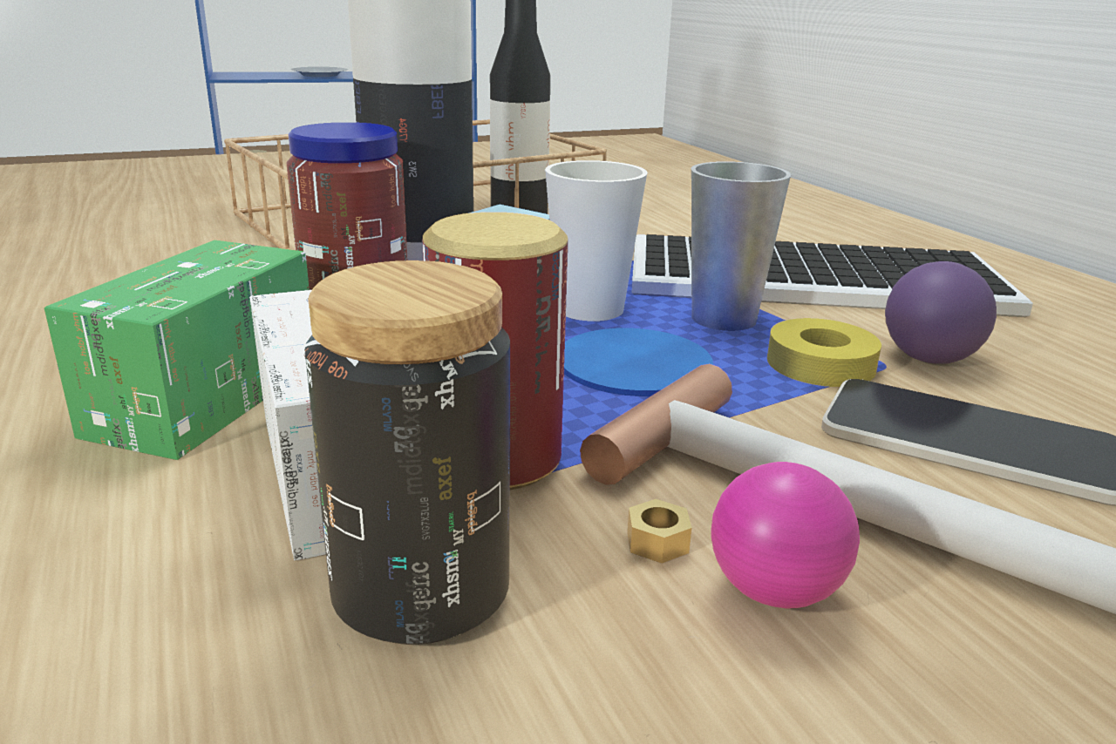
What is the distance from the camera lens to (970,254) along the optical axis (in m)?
0.747

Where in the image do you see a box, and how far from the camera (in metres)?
(168, 347), 0.416 metres

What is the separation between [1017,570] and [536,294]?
230 mm

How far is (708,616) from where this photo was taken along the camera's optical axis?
339 mm

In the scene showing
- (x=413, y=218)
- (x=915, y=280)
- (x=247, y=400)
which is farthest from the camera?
(x=413, y=218)

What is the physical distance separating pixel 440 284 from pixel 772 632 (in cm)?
18.2

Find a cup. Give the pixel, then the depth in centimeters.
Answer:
[596,232], 59.2 centimeters

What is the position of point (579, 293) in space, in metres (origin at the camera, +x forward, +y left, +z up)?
(0.617, -0.015, 0.056)

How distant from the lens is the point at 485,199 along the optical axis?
0.960 m

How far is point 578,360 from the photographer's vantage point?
0.552 meters

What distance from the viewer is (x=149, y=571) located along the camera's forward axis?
1.165 feet

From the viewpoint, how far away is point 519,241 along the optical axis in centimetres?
37.3

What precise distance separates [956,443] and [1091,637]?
0.138 meters

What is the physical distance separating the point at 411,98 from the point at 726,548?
422 mm

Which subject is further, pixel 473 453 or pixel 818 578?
pixel 818 578

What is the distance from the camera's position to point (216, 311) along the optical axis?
0.446 meters

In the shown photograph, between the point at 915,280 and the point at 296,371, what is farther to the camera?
the point at 915,280

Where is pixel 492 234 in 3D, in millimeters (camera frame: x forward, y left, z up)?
(382, 29, 61)

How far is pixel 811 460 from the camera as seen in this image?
0.404m
